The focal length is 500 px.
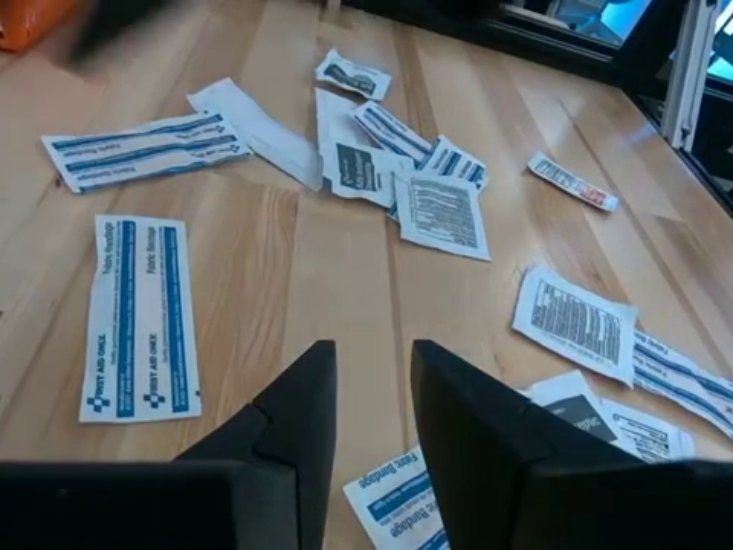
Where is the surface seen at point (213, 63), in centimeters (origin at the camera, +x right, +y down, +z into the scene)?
(-9.7, -13.3, 30.5)

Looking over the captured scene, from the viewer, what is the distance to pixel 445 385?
85 millimetres

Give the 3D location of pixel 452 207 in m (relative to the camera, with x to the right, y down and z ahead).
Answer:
(0.045, -0.036, 0.267)

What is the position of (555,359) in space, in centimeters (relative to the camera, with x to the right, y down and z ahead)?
(8.0, 3.6, 21.6)

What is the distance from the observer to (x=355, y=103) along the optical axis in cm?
31.4

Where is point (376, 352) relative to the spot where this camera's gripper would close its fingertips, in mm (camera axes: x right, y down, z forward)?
(1, 9, 79)

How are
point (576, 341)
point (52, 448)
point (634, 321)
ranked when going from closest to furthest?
point (52, 448) < point (576, 341) < point (634, 321)

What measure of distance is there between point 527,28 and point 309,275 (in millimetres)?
421

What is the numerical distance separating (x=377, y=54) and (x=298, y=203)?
21.6 centimetres

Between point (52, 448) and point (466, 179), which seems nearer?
point (52, 448)

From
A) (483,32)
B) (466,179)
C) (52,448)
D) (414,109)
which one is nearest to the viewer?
(52,448)

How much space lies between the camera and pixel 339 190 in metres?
0.247

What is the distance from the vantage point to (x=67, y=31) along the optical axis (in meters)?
0.280

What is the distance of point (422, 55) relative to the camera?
41.9 cm

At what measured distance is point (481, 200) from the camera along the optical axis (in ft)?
0.943

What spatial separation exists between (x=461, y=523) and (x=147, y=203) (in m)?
0.180

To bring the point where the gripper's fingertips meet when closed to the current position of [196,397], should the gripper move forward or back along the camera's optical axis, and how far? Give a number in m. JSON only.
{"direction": "forward", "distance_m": 0.044}

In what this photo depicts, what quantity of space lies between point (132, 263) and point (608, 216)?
28.1cm

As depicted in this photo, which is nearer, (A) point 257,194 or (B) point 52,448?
(B) point 52,448

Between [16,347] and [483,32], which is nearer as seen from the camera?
[16,347]

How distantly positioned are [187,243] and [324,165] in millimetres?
89

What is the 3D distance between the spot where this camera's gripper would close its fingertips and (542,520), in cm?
5.7

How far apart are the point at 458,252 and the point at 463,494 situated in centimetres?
17.7

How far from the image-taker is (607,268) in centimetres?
27.9

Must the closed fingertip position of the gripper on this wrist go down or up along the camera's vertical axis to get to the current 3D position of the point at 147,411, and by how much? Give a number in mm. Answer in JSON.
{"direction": "down", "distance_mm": 21}

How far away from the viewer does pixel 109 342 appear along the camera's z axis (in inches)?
6.16

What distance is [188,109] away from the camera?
0.862 feet
